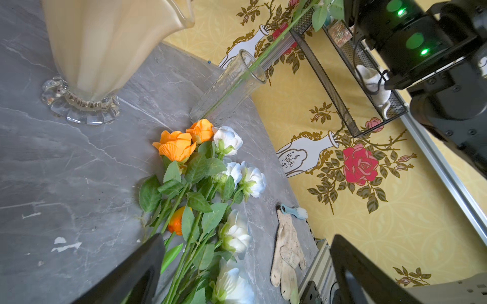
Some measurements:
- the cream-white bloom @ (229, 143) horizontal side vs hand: left
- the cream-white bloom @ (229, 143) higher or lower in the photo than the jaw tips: higher
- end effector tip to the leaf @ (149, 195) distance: 0.237 metres
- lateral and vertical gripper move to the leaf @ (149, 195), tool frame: 0.153 metres to the left / 0.101 metres down
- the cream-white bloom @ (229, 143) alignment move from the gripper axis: 0.034 metres to the left / 0.074 metres down
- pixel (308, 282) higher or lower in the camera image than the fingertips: lower
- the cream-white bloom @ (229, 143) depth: 0.379 metres
